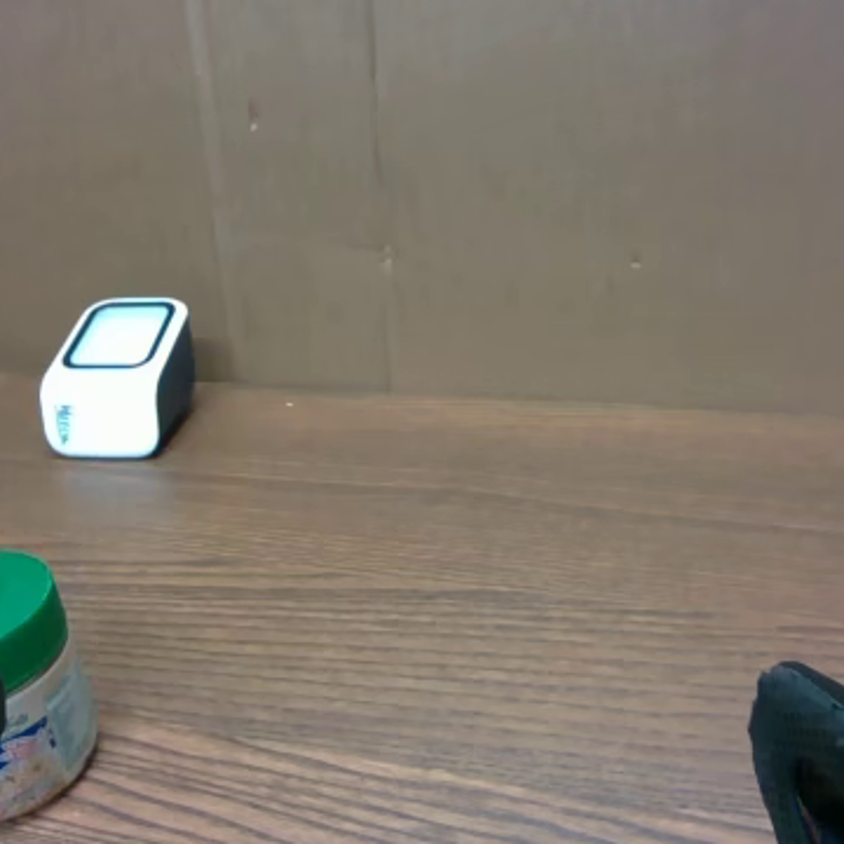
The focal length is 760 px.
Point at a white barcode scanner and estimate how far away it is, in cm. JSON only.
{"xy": [120, 378], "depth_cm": 54.6}
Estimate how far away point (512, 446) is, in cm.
55.2
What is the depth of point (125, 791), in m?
0.301
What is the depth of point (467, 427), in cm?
58.5
